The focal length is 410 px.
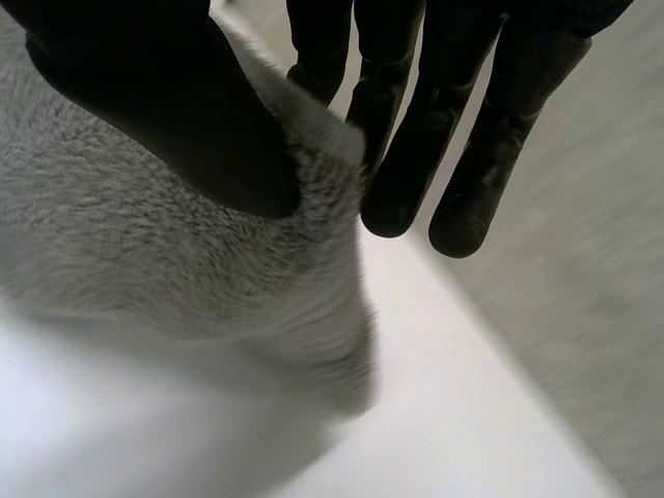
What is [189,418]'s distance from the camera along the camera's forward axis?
26.9 centimetres

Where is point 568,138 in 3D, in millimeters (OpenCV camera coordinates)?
(328, -147, 554)

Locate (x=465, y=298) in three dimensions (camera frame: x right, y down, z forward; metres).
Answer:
(0.217, 0.084, 0.648)

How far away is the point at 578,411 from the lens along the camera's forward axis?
578 mm

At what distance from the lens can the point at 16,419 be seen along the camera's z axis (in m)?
0.216

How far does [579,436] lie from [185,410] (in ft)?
1.880

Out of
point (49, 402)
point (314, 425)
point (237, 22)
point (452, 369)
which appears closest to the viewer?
point (49, 402)

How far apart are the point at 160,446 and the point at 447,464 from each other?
0.860 feet

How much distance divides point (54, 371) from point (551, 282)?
0.593 meters

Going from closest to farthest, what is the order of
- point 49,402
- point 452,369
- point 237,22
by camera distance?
point 49,402 < point 452,369 < point 237,22

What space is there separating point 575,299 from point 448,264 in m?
0.188

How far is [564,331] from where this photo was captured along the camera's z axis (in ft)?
1.897

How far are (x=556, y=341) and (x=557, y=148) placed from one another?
10.82 inches

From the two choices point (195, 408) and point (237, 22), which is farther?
point (237, 22)

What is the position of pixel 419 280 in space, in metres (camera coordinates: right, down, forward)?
(0.132, 0.051, 0.592)

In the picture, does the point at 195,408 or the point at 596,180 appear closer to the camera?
the point at 195,408

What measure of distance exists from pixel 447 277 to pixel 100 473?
0.541 metres

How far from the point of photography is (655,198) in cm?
50.1

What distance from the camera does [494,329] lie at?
0.636 m

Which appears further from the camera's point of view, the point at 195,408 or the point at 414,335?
the point at 414,335

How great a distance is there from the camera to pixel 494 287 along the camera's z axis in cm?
63.6

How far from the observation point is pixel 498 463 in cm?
42.4

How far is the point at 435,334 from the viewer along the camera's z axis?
1.691ft
